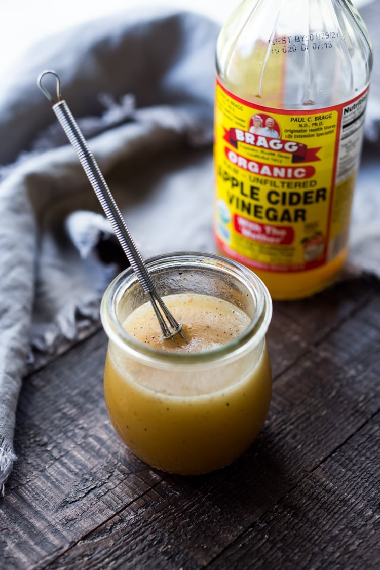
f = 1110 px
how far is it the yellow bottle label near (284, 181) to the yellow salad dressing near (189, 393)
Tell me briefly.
About 0.138 m.

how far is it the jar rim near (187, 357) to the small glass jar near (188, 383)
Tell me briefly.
About 0.017 m.

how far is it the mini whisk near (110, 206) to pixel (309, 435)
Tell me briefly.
About 0.144 m.

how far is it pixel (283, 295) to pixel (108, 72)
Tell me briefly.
About 0.197 m.

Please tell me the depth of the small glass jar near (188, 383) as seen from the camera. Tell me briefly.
0.444 m, roughly.

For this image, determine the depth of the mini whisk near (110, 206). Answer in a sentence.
I'd estimate 0.449 m.

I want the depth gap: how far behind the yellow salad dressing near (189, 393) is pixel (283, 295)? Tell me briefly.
Roughly 0.139 m farther from the camera.

